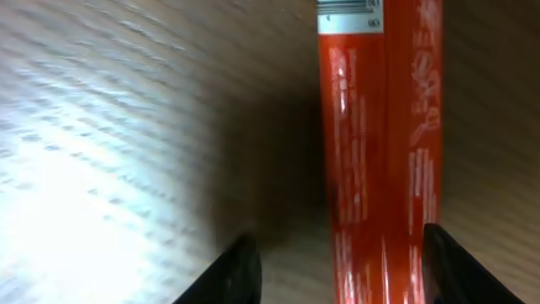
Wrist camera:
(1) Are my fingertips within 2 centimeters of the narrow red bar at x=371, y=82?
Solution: nope
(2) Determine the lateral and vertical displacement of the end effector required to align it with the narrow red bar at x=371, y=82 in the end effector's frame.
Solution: right 0.9 centimeters / up 4.3 centimeters
